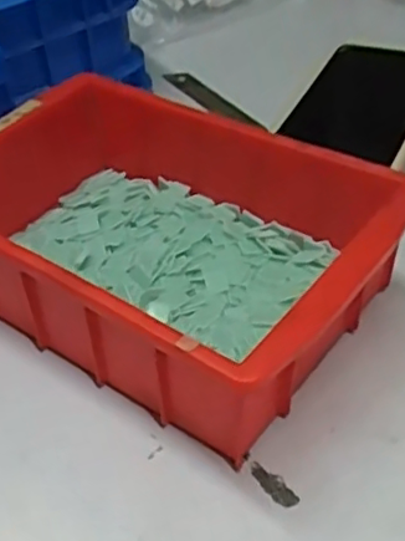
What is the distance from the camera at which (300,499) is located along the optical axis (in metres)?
0.27

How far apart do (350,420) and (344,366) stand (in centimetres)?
2.9

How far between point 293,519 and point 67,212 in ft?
0.66

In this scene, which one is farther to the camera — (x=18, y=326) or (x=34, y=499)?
(x=18, y=326)

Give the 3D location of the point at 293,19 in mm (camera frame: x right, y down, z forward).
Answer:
(69, -193, 569)

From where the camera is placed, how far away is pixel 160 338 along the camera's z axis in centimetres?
24.7

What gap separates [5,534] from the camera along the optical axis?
26.0 cm

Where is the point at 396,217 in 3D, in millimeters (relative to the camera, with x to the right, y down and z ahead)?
(76, -21, 289)

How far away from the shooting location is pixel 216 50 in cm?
54.1

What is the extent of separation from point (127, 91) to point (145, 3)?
0.662ft

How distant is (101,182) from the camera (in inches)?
15.81

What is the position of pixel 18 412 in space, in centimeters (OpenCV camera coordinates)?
(-8.1, 6.2, 30.4)

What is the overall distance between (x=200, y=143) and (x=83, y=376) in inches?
5.04

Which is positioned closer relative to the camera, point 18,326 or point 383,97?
point 18,326

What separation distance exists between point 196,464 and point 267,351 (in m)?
0.07

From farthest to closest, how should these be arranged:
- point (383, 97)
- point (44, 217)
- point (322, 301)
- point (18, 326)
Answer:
point (383, 97)
point (44, 217)
point (18, 326)
point (322, 301)

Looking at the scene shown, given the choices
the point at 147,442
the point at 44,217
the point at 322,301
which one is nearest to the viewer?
the point at 322,301

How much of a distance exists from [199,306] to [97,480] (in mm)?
94

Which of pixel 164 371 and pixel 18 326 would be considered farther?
pixel 18 326

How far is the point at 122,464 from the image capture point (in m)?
0.28

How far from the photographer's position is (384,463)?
0.28m

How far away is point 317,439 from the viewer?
28.6 centimetres

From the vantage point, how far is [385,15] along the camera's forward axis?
0.57 metres
